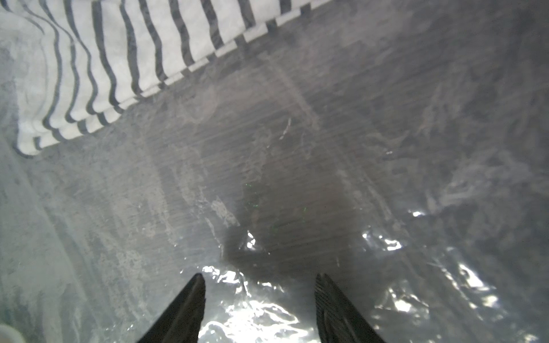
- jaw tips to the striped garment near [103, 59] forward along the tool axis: 8.5 centimeters
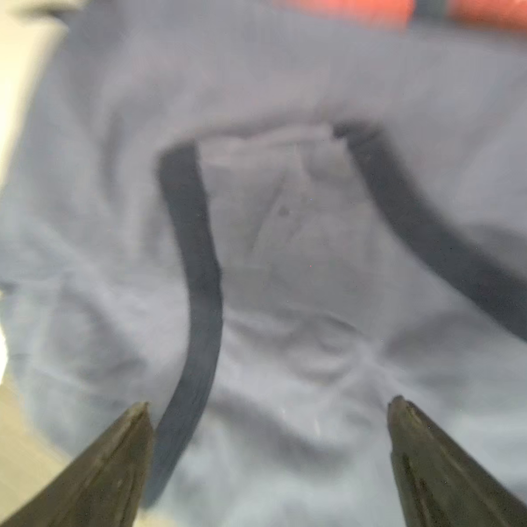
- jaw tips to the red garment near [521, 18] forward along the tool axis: 9.1 centimeters
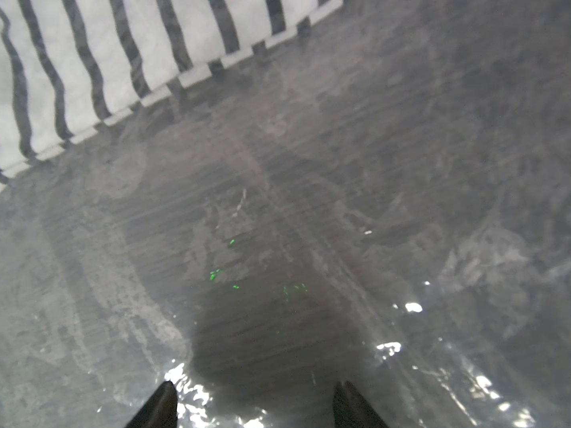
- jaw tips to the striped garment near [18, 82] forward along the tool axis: 7.3 centimeters
